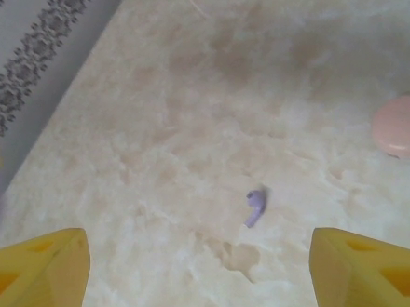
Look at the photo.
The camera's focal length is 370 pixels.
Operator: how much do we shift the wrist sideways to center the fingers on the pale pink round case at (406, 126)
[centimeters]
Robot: Looks like 15.1cm right.
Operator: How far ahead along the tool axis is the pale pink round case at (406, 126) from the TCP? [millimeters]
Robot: Estimated 162mm.
